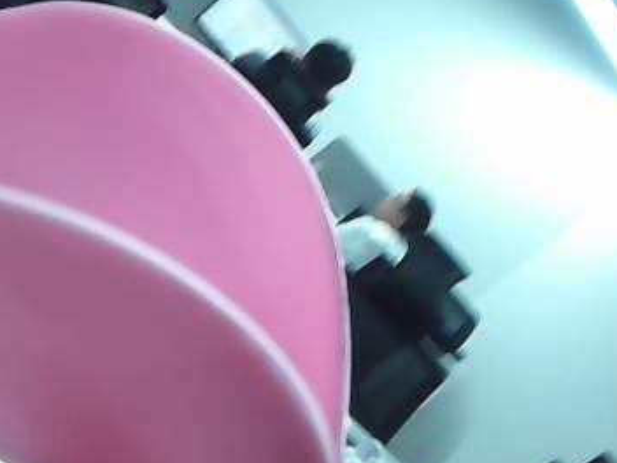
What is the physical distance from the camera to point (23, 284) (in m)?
0.08

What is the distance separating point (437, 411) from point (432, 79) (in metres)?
1.59

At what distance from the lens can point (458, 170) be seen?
4.01m

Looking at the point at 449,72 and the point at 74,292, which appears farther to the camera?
the point at 449,72

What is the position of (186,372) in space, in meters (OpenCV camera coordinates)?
(-0.013, 0.014, 0.083)

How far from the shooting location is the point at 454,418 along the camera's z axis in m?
3.76

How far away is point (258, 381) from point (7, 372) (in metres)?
0.03

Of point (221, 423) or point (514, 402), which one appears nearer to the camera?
point (221, 423)

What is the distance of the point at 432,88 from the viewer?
3.94m

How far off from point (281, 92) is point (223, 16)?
0.80m

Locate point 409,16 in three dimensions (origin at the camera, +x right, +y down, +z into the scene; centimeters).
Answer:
(50.0, -106.3, 389.3)

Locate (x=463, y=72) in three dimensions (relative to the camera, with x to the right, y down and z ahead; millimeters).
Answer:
(776, -793, 3959)

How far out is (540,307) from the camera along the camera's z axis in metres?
3.92

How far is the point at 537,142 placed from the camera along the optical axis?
4.05m

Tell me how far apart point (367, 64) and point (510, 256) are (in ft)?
4.00

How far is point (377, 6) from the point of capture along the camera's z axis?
152.07 inches

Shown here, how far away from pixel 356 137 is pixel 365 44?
46.0cm

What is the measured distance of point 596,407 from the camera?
346.8 cm

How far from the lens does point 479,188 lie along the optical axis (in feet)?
13.22

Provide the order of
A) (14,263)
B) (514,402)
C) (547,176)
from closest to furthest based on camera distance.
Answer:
(14,263) → (514,402) → (547,176)

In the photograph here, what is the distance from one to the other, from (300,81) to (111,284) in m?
2.94

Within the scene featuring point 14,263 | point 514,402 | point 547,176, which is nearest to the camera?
point 14,263

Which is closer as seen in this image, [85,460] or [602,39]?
[85,460]
